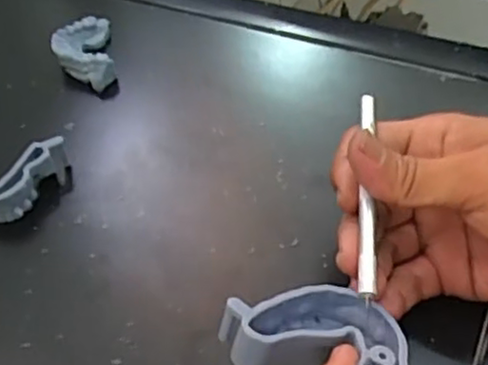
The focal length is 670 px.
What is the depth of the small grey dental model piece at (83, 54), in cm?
48.7
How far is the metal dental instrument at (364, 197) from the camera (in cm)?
31.6
